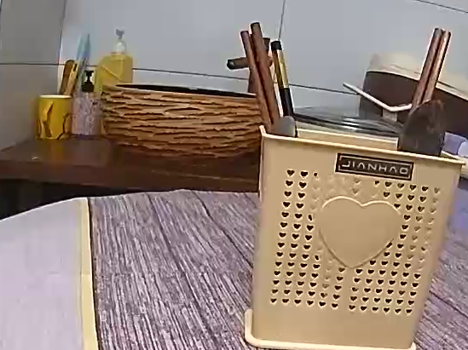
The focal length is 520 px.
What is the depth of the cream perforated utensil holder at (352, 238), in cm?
37.1
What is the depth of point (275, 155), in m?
0.336
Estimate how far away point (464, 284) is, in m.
0.553
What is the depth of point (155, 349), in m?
0.354
